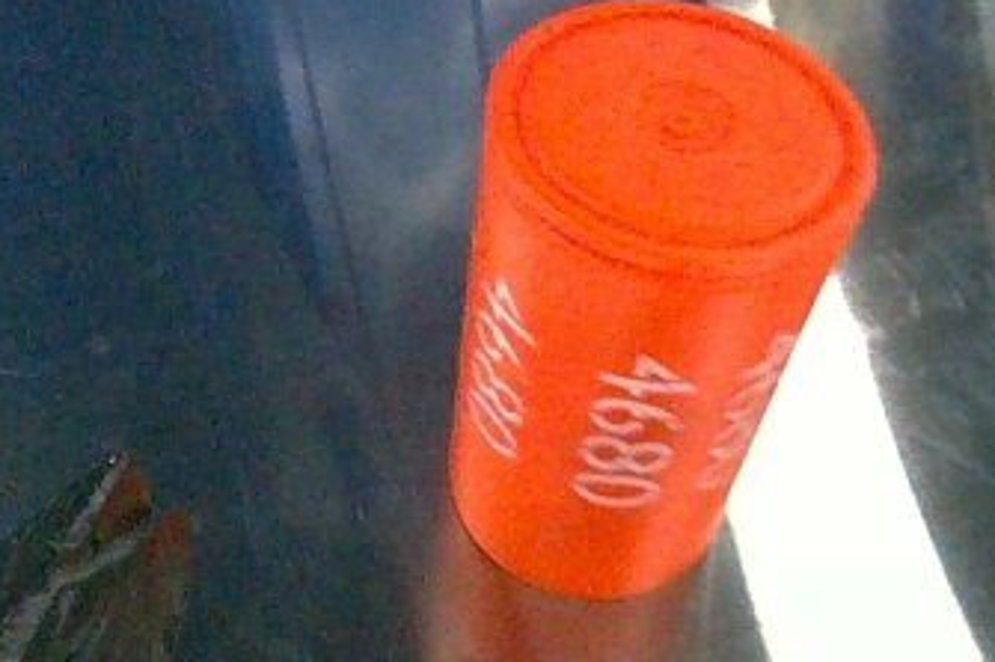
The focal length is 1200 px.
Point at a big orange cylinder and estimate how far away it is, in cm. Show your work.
Location: (675, 158)
Endpoints: (476, 227), (781, 366)
Span in pixels = sqrt((781 - 476)^2 + (366 - 227)^2) = 335 px
Real span: about 4.2 cm
Distance = focal length * real span / span in pixels = 1200 * 4.2 / 335 = 15.0 cm
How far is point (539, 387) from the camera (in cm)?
15.2
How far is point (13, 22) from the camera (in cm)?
28.1
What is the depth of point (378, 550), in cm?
19.5
